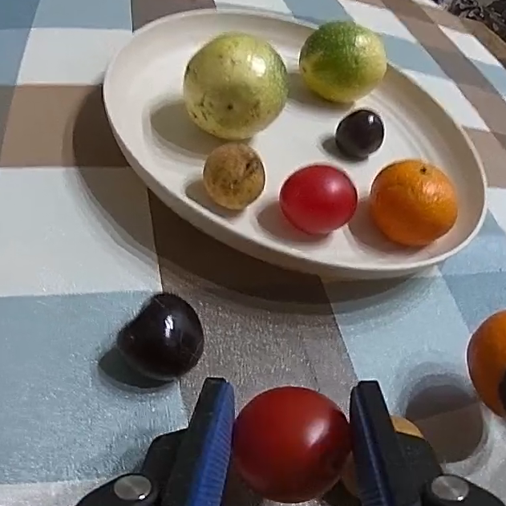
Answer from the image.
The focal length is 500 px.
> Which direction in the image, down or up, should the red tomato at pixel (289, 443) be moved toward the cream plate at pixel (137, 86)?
up
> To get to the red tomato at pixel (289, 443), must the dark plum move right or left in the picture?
right
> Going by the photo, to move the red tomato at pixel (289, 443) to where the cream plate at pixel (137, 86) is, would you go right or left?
left
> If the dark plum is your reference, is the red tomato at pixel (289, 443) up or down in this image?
down
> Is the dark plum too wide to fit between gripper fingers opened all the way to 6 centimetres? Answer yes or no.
no
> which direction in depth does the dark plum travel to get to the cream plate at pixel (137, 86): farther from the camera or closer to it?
farther
